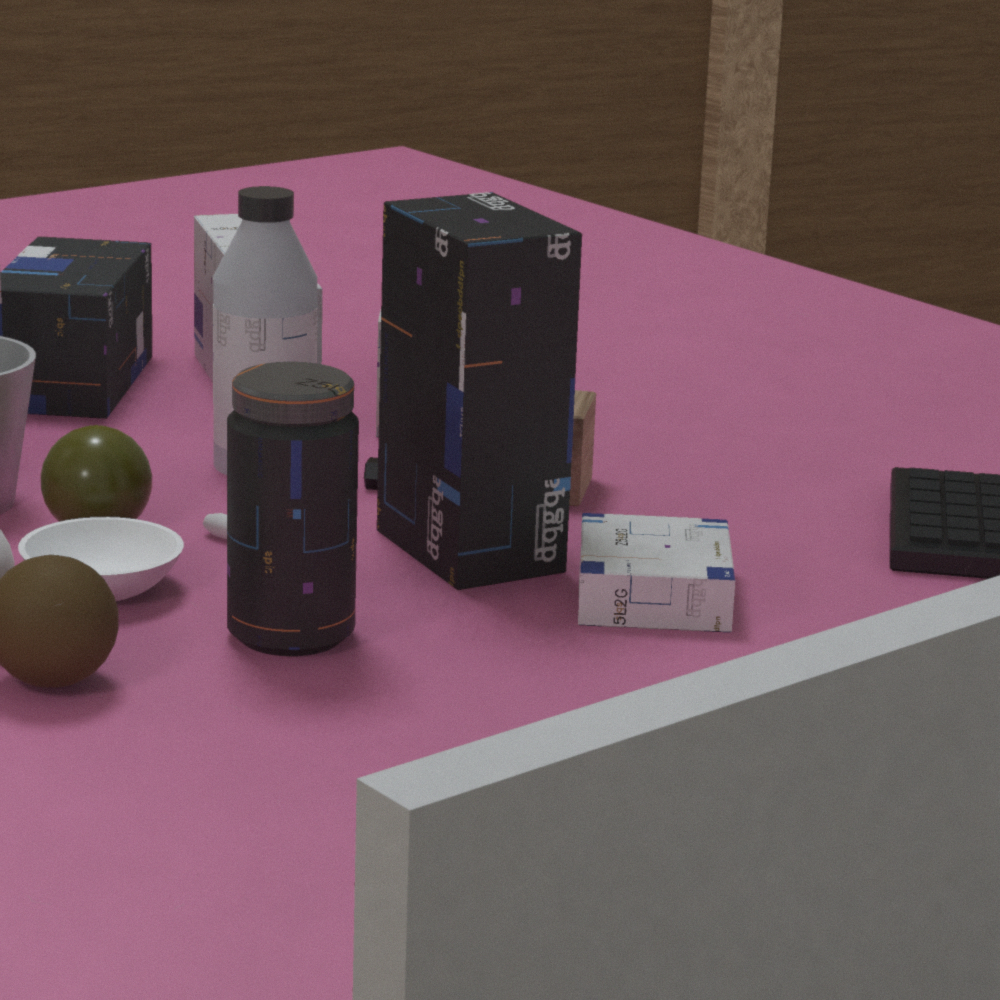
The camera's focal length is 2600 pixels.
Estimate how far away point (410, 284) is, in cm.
128.1
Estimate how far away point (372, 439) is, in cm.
149.8
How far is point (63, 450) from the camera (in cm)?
130.9
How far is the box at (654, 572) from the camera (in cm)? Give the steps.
Actual size ≈ 7.3 cm
Edge pixels: (580, 569), (734, 576)
Apparent size = sqrt((734 - 580)^2 + (576 - 569)^2) = 154 px
Distance from the camera = focal length * actual size / apparent size = 2600 * 7.3 / 154 = 123.2 cm
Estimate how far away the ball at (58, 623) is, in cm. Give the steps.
Actual size ≈ 5.7 cm
Edge pixels: (58, 686), (59, 555)
Apparent size = sqrt((59 - 58)^2 + (686 - 555)^2) = 131 px
Distance from the camera = focal length * actual size / apparent size = 2600 * 5.7 / 131 = 113.1 cm
